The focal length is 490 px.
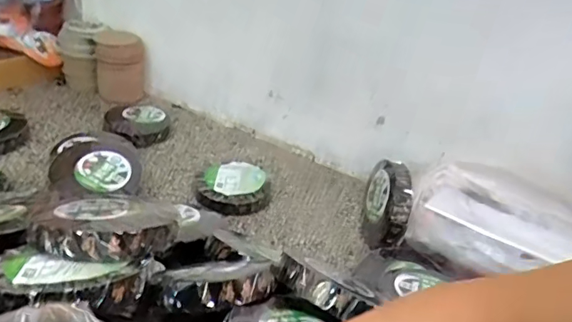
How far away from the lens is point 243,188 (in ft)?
4.045

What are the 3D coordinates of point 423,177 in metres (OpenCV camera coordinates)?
(0.324, 0.040, 1.156)

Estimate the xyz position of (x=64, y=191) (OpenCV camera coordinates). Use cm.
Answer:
(-49.3, 6.8, 109.8)

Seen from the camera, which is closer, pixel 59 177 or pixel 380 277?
pixel 380 277

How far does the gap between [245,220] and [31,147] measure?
656mm

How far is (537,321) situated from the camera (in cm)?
30.9

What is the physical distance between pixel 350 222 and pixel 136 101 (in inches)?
34.93

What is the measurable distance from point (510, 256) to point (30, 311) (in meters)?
0.860

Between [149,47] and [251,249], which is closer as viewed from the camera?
[251,249]

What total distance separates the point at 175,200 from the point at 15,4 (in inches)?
43.66

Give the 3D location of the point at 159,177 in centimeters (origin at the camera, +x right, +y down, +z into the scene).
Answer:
(-33.2, 4.5, 129.8)

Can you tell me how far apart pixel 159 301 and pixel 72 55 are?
1237mm

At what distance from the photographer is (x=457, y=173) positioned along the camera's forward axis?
1.135 metres

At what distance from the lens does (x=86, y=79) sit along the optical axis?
1.654 m

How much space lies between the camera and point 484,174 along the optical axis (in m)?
1.140

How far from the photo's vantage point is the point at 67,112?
5.129 feet

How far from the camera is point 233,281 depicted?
67.4 centimetres

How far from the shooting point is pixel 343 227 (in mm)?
1214

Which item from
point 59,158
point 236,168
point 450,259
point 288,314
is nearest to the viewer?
point 288,314

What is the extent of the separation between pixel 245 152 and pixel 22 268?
2.984 feet

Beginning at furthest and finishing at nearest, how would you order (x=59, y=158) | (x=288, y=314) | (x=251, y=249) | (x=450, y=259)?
(x=59, y=158)
(x=450, y=259)
(x=251, y=249)
(x=288, y=314)

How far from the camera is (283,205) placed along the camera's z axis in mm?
1262

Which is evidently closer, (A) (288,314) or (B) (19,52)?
(A) (288,314)
